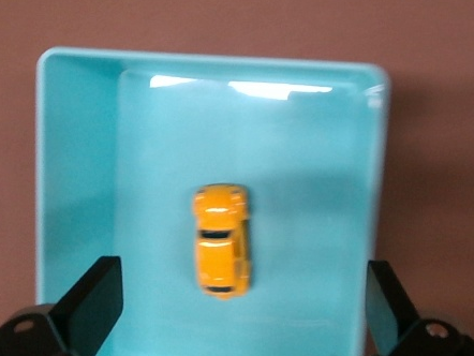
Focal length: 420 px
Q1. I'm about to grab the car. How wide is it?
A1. 45 mm

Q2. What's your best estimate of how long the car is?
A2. 103 mm

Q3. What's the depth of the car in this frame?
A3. 357 mm

